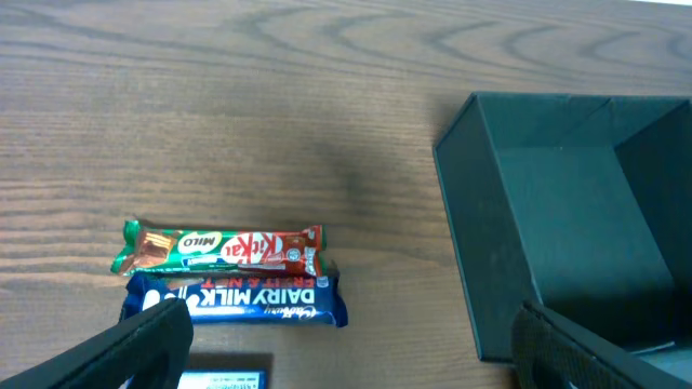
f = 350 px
[request] Suppose the frame were flipped horizontally; would the blue-wrapped chocolate bar at (287,300) then be leftward of the KitKat bar at (164,250)?
(A) no (B) yes
[reply] (B)
[request] Which sideways nudge to the blue-wrapped chocolate bar at (287,300) is the risky one with the KitKat bar at (164,250) nearby, right or left from the camera's view?
(A) left (B) right
[reply] (A)
